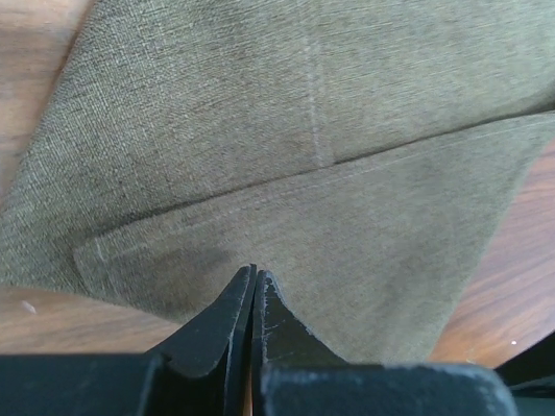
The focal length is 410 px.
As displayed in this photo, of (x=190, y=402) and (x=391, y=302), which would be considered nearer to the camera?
(x=190, y=402)

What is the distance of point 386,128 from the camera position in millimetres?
200

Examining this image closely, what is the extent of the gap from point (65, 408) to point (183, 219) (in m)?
0.125

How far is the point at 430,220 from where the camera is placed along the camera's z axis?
0.239m

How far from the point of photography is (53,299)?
0.488ft

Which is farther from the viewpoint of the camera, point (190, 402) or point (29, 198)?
point (29, 198)

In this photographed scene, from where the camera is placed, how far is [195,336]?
84 mm

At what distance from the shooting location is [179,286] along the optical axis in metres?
0.160

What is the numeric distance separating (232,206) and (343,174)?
5.9 cm

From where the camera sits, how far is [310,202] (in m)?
0.186

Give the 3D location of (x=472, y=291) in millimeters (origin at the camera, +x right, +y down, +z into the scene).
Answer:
(143, 61, 296)

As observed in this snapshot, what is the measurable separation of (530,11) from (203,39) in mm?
193

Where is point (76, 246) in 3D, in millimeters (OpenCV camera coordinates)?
(-67, 13, 135)

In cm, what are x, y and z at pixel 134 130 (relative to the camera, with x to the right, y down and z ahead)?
(-4.8, -2.6, 13.6)

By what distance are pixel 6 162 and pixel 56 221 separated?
0.024 meters

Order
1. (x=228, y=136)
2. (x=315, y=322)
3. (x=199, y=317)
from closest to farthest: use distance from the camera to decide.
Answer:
(x=199, y=317) → (x=228, y=136) → (x=315, y=322)

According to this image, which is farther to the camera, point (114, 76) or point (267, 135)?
point (267, 135)

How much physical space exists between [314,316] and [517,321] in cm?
25.1

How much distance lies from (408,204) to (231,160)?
111 millimetres

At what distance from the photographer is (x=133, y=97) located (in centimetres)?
13.3

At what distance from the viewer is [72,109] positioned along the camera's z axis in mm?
124

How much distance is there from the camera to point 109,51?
125mm

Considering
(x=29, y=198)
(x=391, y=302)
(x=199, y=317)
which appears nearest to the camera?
(x=199, y=317)
